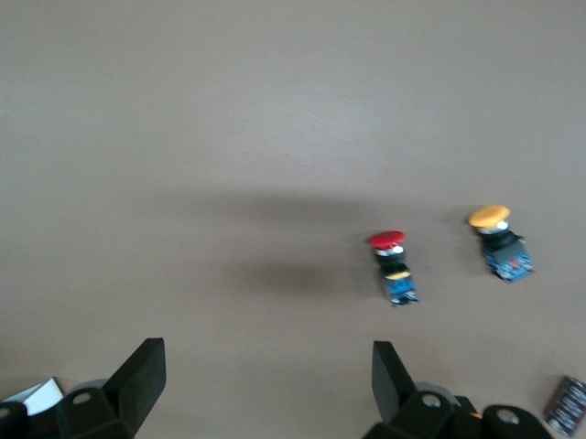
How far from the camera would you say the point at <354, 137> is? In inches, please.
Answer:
15 inches
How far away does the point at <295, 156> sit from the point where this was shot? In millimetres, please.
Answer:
396 millimetres
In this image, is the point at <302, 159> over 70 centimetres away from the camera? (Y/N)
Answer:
N
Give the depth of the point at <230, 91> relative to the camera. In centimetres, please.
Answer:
39 centimetres
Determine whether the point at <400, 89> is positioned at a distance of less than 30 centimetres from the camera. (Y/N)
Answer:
N
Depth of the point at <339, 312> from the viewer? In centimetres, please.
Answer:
42 centimetres
